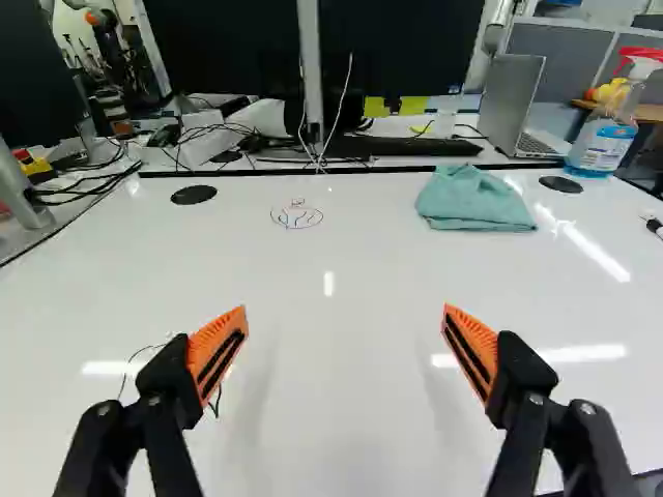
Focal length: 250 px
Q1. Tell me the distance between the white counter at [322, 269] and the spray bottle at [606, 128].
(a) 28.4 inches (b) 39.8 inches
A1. (a)

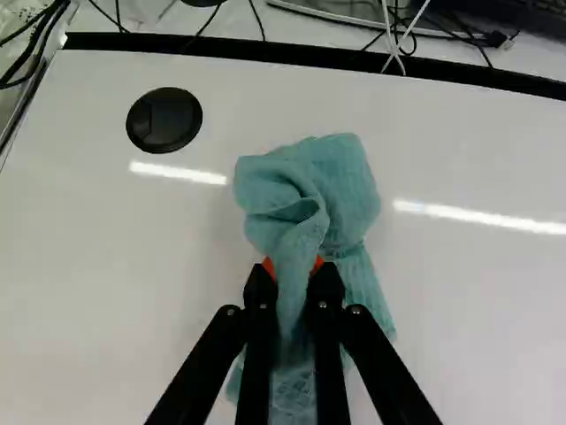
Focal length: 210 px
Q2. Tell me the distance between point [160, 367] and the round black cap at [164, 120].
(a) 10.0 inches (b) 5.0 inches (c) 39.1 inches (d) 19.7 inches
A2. (a)

